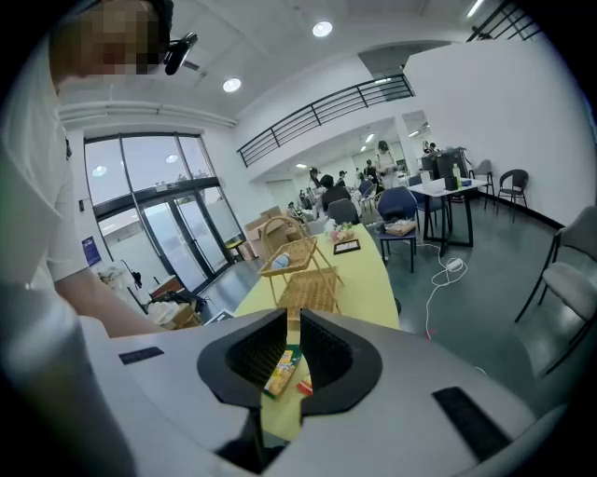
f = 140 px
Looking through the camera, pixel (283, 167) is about 15.9 feet away.
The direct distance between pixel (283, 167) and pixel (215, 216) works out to 9.7 feet.
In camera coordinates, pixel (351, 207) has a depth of 6.6 feet.
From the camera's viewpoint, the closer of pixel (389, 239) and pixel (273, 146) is pixel (389, 239).
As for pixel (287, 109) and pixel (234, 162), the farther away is pixel (234, 162).
